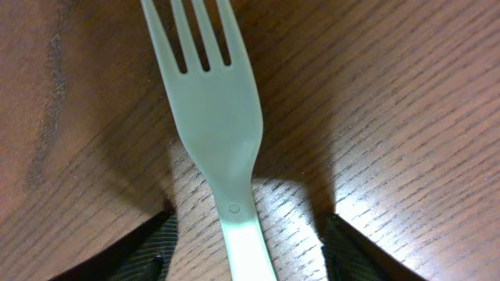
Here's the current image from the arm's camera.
Distance between end-effector fingertips and the green fork at [212, 96]? A rough figure will do. Spell it out.

five centimetres

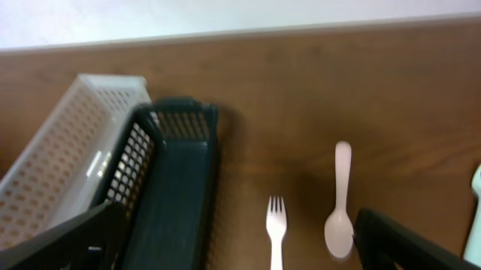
Distance between end-effector fingertips and the white spoon at [338, 227]? A rough figure will do. Spell it out.

twenty-five centimetres

